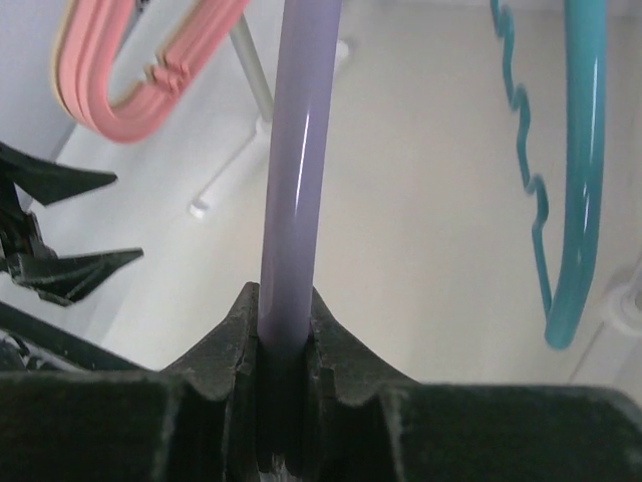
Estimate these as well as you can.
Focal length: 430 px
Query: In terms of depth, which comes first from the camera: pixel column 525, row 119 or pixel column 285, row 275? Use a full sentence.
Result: Comparing pixel column 525, row 119 with pixel column 285, row 275, the nearer to the camera is pixel column 285, row 275.
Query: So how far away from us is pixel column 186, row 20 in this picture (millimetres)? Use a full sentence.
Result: From where the picture was taken, pixel column 186, row 20 is about 317 mm away.
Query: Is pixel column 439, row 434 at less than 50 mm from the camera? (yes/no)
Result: Yes.
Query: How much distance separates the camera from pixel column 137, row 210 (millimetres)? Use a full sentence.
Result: The picture puts pixel column 137, row 210 at a depth of 688 mm.
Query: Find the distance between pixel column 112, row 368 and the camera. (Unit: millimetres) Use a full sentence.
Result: Pixel column 112, row 368 appears at a camera distance of 600 mm.
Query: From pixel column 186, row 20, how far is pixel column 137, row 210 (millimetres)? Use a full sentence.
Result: Measured point to point, pixel column 186, row 20 and pixel column 137, row 210 are 437 mm apart.
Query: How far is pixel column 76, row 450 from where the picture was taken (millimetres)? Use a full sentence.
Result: Pixel column 76, row 450 lies at roughly 30 mm from the camera.
